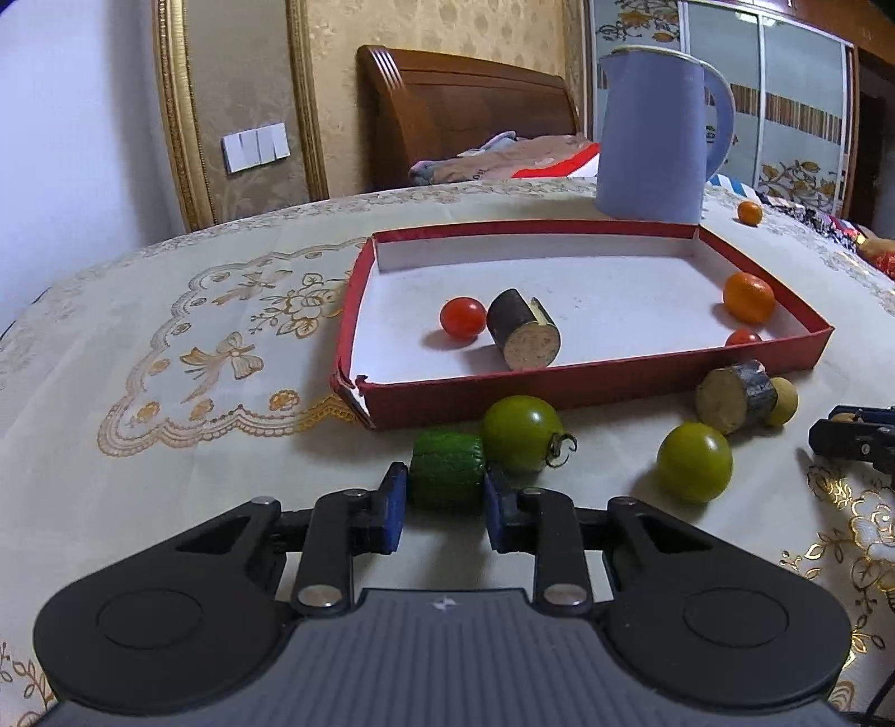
the green tomato at (x=522, y=434) width: 35mm
the green cucumber chunk at (x=446, y=468) to the red box at (x=588, y=386) straight line: 87mm
dist the green tomato at (x=522, y=434) to the red tomato at (x=463, y=317): 103mm
the green cucumber chunk distance to camera: 144mm
